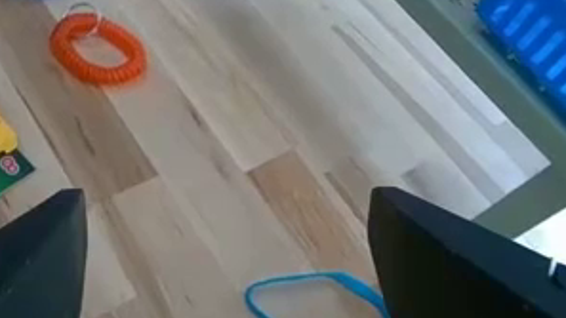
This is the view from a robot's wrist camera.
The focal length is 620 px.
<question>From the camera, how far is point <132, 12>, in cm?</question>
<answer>37.9</answer>
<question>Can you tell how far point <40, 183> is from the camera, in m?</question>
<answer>0.292</answer>
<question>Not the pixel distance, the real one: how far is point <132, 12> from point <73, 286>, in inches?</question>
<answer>12.5</answer>
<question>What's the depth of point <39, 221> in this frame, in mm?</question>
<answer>85</answer>
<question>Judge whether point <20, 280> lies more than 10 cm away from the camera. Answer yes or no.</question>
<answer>No</answer>
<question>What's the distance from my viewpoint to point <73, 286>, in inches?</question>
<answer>3.6</answer>
